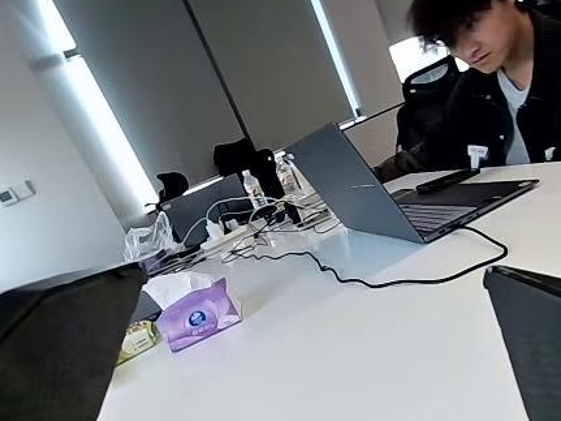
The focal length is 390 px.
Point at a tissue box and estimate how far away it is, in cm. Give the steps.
Position in the image: (207, 310)
Endpoints: (160, 333), (231, 299)
Span in the image = √((231 - 160)² + (333 - 299)²) = 79 px
True span ≈ 12.9 cm
Depth = focal length · true span / span in the image = 390 · 12.9 / 79 = 63.7 cm
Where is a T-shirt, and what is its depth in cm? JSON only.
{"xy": [516, 157], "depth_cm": 104.9}
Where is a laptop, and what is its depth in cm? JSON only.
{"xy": [328, 158], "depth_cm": 74.6}
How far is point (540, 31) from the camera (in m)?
0.930
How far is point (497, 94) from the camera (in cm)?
107.0
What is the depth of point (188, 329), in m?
0.655
